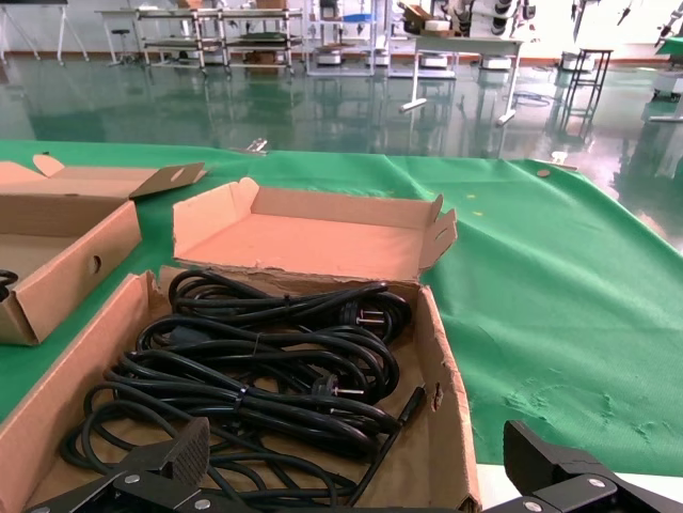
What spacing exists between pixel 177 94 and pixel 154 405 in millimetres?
4068

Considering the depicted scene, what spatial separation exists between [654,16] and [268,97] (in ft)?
11.495

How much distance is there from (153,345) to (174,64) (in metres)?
4.954

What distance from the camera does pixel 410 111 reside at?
3.465 meters

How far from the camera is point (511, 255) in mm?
463

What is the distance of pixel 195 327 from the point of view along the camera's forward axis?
0.339 meters

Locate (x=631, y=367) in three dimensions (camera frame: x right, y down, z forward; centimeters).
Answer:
(23.0, 8.7, 33.1)

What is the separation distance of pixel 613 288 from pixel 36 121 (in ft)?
12.654

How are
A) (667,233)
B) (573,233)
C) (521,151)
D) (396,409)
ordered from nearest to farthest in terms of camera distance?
(396,409) → (573,233) → (667,233) → (521,151)

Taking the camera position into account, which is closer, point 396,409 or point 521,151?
point 396,409

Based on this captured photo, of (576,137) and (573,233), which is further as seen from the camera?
(576,137)

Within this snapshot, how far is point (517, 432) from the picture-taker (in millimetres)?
133

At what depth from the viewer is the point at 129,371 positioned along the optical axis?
0.300m

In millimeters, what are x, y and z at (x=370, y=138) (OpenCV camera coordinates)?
(194, -846, 2961)

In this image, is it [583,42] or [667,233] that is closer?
[667,233]

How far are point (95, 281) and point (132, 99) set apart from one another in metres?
3.806

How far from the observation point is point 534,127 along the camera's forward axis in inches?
122.46

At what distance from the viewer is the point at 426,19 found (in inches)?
113.76

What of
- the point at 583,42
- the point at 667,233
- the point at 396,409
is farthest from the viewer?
the point at 583,42

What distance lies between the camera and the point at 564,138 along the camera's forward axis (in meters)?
2.934

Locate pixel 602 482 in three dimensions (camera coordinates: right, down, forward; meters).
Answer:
(0.062, 0.054, 0.099)

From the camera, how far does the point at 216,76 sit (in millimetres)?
4307

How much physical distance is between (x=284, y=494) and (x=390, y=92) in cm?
403.6
